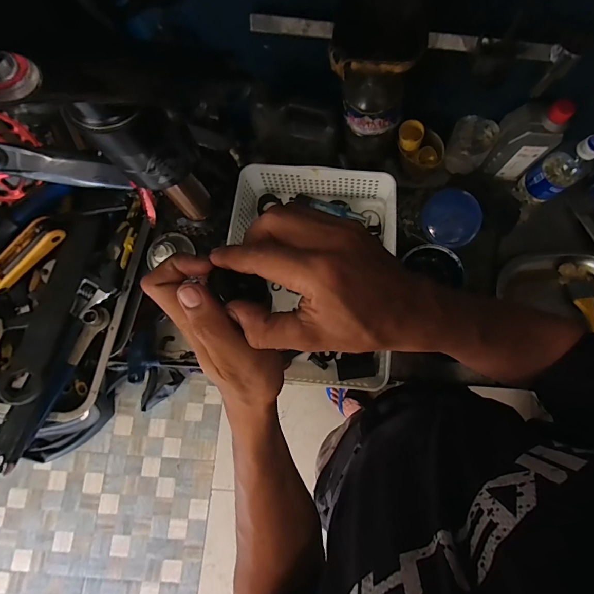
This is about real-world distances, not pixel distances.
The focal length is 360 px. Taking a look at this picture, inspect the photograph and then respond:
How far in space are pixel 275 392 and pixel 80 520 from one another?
1.586 meters

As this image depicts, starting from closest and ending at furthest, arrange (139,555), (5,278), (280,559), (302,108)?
(280,559), (302,108), (5,278), (139,555)

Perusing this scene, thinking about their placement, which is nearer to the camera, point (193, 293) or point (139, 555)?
point (193, 293)

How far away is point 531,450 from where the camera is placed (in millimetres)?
250

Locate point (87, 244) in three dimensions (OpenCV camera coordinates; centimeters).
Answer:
(-30.3, -8.0, 56.3)

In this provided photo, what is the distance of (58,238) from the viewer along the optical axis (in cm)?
54.9

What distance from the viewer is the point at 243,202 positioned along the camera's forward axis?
0.576m

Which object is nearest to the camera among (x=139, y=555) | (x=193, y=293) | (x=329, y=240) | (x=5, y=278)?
(x=329, y=240)

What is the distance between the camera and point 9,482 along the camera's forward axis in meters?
1.488

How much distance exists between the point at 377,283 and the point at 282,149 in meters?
0.416

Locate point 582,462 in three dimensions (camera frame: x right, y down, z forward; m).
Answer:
(0.183, 0.106, 0.212)

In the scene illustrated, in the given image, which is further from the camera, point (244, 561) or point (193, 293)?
point (244, 561)

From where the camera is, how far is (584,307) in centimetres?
53.0

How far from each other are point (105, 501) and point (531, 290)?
5.251 ft

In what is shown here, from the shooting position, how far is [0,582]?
1.439m

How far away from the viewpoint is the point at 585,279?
55.0 cm

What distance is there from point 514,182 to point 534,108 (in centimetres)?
15.6

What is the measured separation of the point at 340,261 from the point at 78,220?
1.643ft

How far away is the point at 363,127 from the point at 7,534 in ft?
6.057

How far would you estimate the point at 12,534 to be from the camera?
1.463 metres

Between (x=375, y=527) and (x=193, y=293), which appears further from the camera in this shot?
(x=375, y=527)

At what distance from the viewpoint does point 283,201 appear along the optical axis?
0.628 metres

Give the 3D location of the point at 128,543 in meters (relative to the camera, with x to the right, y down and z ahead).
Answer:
(-0.582, 0.872, 1.399)
